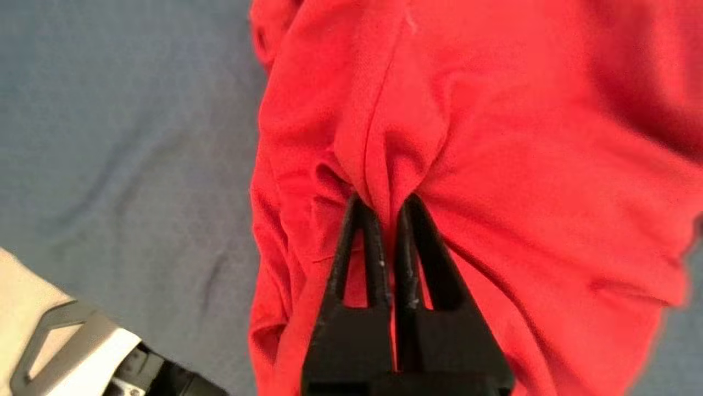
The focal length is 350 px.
Query: what is distance of the spot at (493, 281) to the camera
Use cm. Tell me briefly.
Result: Depth: 14.4 centimeters.
Query: Compute the depth of the spot at (281, 157) in camera coordinates. Use cm. Tell me briefly.
Result: Estimated at 13.4 centimeters.
Query: The spot at (507, 293) is how far from the camera? Use cm. Tell me briefly.
Result: 14.5 centimeters.
Query: Between the spot at (171, 108) and the spot at (507, 293), what's the distance? Use cm. Tell me briefly.
Result: Somewhere around 15.5 centimeters.
Query: How far from the spot at (585, 362) is the spot at (61, 158)? Use cm. Tell me briefly.
Result: About 23.5 centimeters apart.
